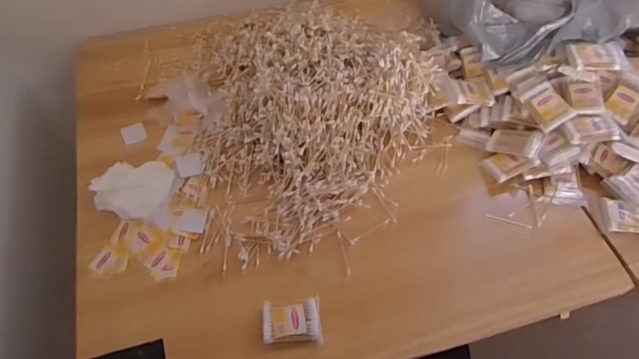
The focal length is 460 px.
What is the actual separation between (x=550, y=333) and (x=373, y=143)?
0.79 metres

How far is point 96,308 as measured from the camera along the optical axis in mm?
649

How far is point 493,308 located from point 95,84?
79.7cm

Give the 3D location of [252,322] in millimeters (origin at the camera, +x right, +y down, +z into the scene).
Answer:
(-94, 199, 646)

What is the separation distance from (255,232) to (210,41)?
0.46m

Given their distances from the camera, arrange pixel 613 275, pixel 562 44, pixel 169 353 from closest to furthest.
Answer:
pixel 169 353 → pixel 613 275 → pixel 562 44

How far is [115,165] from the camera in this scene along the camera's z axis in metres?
0.76

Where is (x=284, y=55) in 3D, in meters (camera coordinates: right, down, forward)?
(-0.062, -0.221, 0.821)

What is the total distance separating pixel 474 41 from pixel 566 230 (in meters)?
0.36

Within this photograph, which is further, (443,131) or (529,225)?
(443,131)

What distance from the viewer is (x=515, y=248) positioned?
728 mm

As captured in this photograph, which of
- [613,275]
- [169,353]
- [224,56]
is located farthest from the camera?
[224,56]

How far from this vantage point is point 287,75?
78.8cm

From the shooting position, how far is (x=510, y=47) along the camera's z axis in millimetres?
821

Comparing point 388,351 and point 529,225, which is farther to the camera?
point 529,225

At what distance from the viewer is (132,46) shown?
94.5 cm

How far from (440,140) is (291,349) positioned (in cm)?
44.2

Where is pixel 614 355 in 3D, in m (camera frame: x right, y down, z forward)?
(0.743, 0.442, 1.175)

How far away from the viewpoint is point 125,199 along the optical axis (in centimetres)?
73.4

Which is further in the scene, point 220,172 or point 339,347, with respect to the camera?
point 220,172

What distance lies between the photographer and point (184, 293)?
67.1 centimetres

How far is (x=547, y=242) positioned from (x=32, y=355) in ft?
2.84

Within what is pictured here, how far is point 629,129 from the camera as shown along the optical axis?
2.547ft
